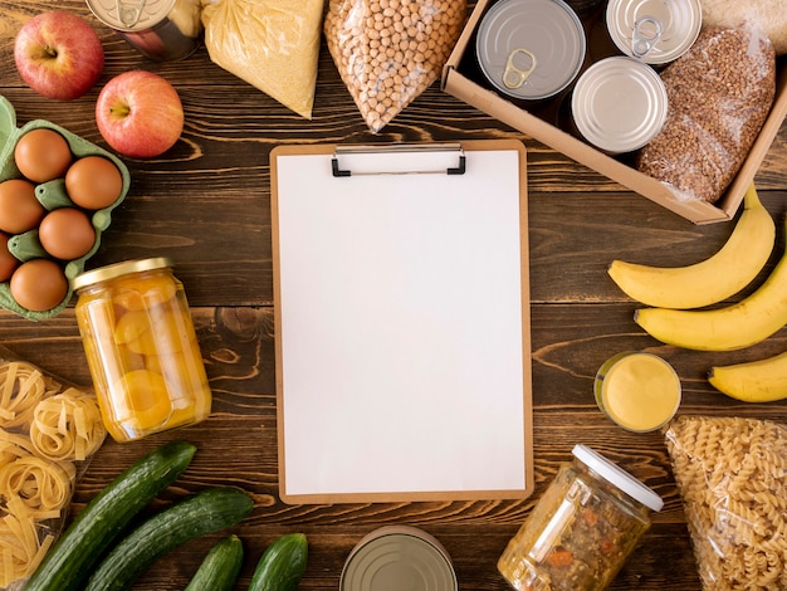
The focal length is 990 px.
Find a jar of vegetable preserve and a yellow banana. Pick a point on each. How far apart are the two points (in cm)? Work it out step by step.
Jar of vegetable preserve: at (141, 348), depth ≈ 81.5 cm
Yellow banana: at (707, 270), depth ≈ 86.7 cm
Gap in the image plane ≈ 48.6 cm
Depth gap = 86.7 - 81.5 = 5.2 cm
Distance = sqrt(gap in the image plane^2 + depth gap^2) = sqrt(48.6^2 + 5.2^2) = 48.9 cm
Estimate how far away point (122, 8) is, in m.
0.812
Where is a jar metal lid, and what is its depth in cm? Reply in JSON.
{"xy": [120, 270], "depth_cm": 79.8}
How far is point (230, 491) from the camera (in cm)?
86.3
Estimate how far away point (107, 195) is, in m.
0.814
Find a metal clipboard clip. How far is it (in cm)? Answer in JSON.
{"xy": [399, 160], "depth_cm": 87.1}
